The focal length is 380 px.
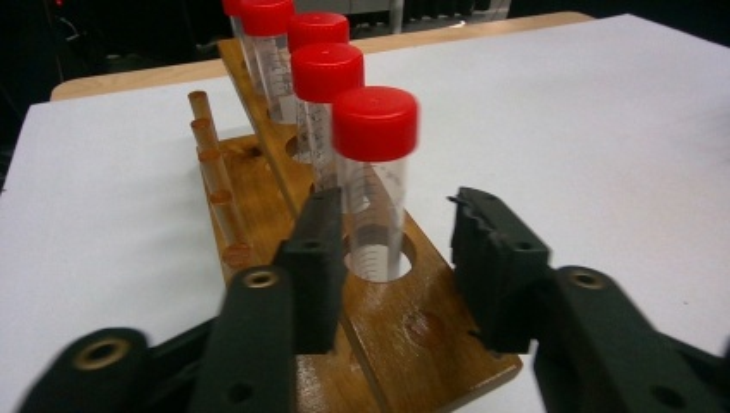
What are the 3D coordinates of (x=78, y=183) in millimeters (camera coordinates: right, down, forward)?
(-201, -17, 259)

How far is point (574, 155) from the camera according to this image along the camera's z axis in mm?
305

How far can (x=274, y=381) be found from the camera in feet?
0.158

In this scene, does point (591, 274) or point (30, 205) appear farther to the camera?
point (30, 205)

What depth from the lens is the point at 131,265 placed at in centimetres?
21.0

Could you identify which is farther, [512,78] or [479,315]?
[512,78]

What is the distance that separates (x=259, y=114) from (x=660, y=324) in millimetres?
229

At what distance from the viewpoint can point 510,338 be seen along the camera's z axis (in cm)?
7.4

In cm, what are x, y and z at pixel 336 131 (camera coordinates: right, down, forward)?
(-0.6, -1.6, 7.8)

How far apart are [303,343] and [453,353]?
34mm

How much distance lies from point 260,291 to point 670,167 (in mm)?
355

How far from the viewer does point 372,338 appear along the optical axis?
0.091 meters

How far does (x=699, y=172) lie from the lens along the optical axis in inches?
11.59

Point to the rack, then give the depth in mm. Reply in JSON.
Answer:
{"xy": [414, 327], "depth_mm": 96}

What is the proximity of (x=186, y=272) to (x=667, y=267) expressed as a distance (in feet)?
0.923

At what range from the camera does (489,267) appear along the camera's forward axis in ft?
0.247

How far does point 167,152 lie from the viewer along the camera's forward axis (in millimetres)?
289

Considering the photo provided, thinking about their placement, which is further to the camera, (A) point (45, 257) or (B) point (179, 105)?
(B) point (179, 105)
